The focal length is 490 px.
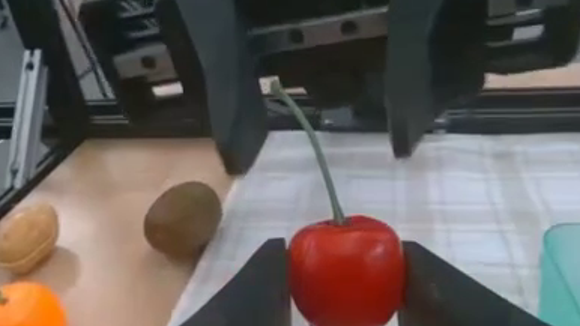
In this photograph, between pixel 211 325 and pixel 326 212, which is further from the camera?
pixel 326 212

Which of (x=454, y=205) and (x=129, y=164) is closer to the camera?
(x=454, y=205)

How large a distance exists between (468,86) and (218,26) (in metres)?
0.09

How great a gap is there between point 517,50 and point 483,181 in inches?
10.26

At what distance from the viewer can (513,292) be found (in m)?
0.31

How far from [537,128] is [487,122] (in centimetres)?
4.6

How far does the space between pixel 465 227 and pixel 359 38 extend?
22.9 centimetres

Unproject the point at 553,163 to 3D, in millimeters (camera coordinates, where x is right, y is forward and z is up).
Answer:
(232, 427, 0)

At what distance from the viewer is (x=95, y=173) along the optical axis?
50.7cm

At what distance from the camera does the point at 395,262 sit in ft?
0.30

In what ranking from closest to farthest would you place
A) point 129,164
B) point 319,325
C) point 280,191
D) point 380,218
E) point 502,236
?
point 319,325
point 502,236
point 380,218
point 280,191
point 129,164

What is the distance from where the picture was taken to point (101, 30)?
186 mm

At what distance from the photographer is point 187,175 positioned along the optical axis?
484mm

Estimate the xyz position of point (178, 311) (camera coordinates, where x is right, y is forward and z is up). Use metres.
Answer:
(-0.075, 0.322, -0.100)

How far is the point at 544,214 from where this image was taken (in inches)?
14.58

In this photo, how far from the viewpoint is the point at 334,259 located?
0.293 ft

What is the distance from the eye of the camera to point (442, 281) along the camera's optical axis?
8.2 centimetres

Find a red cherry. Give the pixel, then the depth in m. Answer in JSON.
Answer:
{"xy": [344, 274], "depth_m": 0.088}
